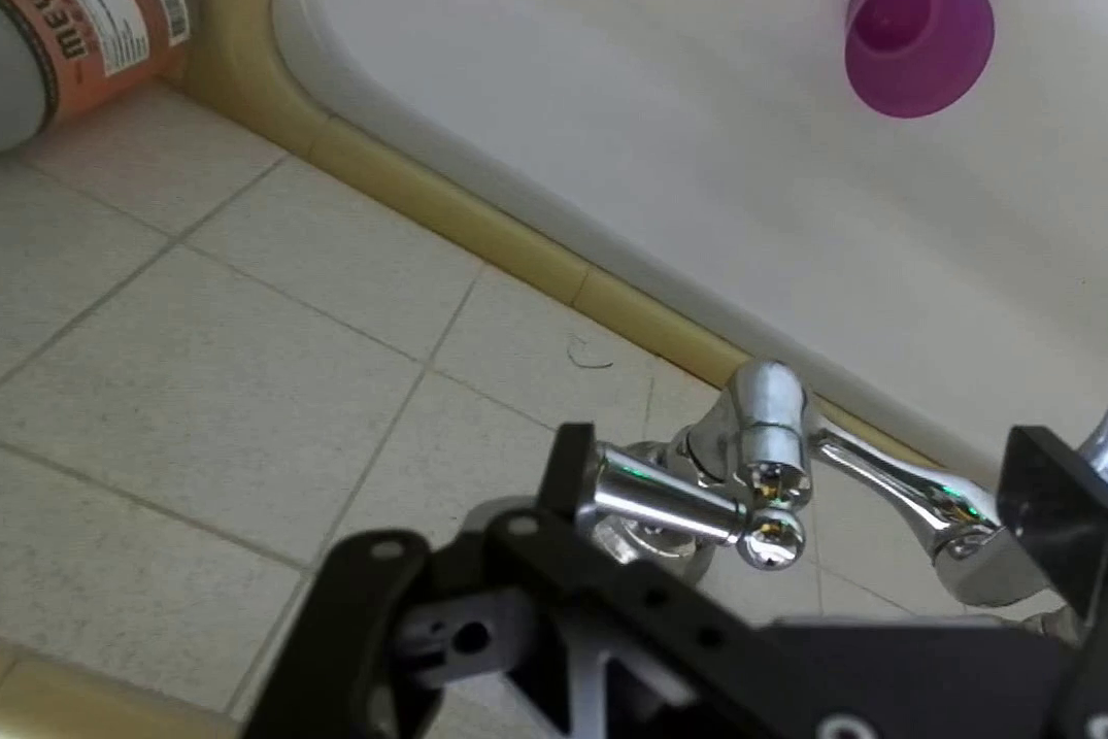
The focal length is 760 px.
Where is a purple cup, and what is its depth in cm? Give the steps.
Pixel: (918, 46)
Endpoints: (845, 57), (988, 57)
Size in pixels = 988 − 845 = 143 px
True size ≈ 7.5 cm
Distance = focal length × true size / size in pixels = 760 × 7.5 / 143 = 39.9 cm
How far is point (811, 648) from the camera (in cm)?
8.7
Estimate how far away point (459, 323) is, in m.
0.366
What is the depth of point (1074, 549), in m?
0.132
